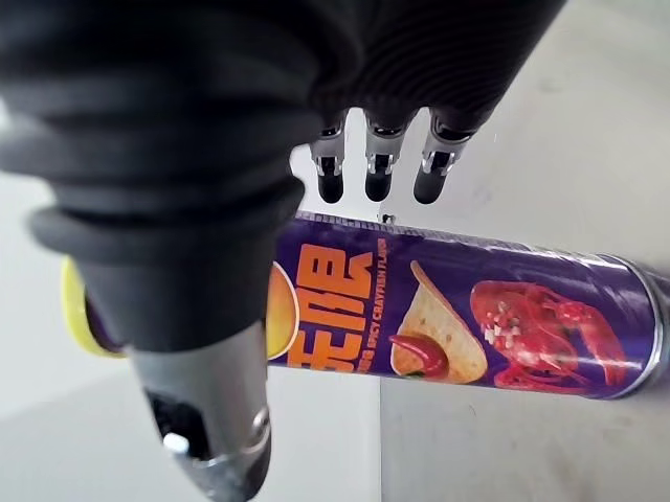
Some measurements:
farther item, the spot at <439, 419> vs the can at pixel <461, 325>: the spot at <439, 419>
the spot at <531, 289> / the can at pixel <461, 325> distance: 29 mm
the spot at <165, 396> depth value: 62 mm
